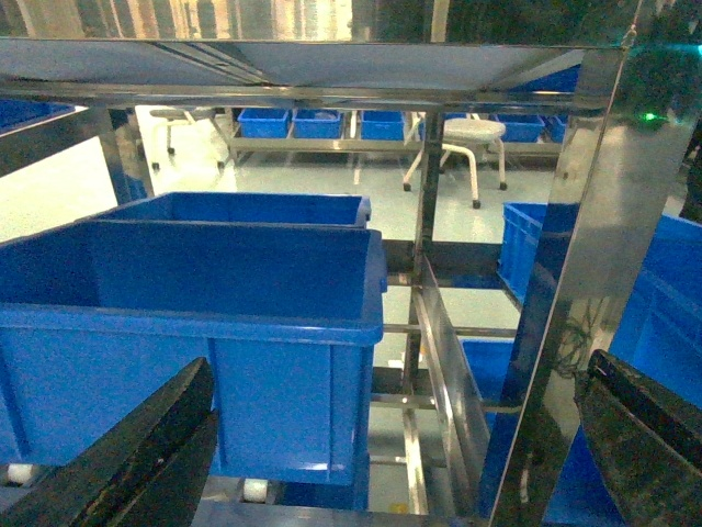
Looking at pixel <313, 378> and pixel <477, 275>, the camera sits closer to pixel <313, 378>.
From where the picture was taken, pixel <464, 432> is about 20.3 in away.
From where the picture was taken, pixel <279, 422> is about 15.2 in away.
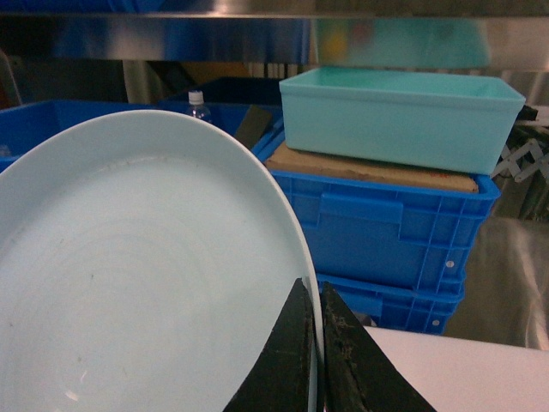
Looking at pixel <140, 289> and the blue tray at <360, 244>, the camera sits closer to pixel <140, 289>.
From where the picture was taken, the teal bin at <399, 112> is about 18.0 in away.
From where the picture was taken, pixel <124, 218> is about 5.5 in away.
